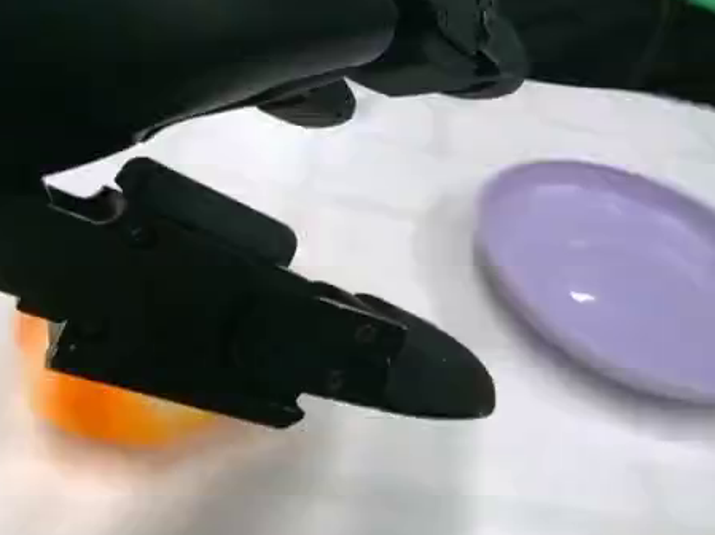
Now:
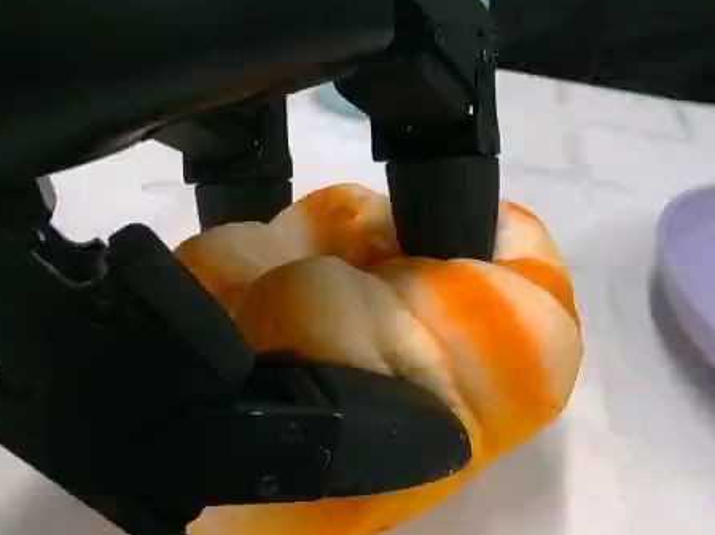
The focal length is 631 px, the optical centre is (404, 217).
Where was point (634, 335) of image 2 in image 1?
[460, 268]
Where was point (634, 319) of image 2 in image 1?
[462, 257]
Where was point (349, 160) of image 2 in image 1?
[266, 136]
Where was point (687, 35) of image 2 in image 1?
[548, 16]
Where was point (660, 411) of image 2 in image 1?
[468, 315]
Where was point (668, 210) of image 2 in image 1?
[491, 183]
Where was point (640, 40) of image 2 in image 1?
[511, 18]
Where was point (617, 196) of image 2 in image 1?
[466, 166]
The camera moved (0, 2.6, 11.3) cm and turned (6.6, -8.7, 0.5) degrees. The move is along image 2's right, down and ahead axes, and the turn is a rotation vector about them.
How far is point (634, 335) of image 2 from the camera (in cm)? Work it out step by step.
Match in image 1: (460, 268)
Lens distortion: small
Without the rotation = (460, 268) rotated by (-6.6, 8.7, -0.5) degrees = (561, 344)
Shift in x = 561 - 634 = -73 px
Pixels from centre = 561 - 404 = 157 px
Depth = (focal length * move right - pixels from centre * move ahead) / shift = (631 * 0 - 157 * 11.3) / (-73) = (0 - 1774.1) / (-73) = -1774.1 / (-73) = 24.3 cm
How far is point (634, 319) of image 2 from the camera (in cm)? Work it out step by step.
Match in image 1: (462, 257)
Lens distortion: small
Without the rotation = (462, 257) rotated by (-6.6, 8.7, -0.5) degrees = (563, 332)
Shift in x = 563 - 634 = -71 px
Pixels from centre = 563 - 404 = 159 px
Depth = (focal length * move right - pixels from centre * move ahead) / shift = (631 * 0 - 159 * 11.3) / (-71) = (0 - 1796.7) / (-71) = -1796.7 / (-71) = 25.3 cm
